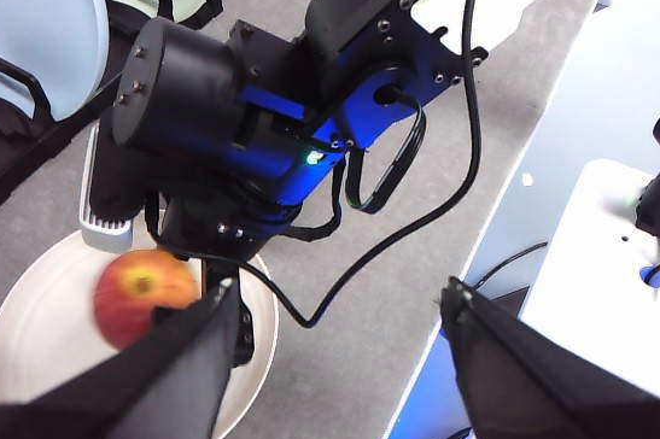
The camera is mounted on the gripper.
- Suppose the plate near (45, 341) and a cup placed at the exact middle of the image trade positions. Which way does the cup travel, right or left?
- left
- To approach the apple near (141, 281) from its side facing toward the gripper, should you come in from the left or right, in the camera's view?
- right
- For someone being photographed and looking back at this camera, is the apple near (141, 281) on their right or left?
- right
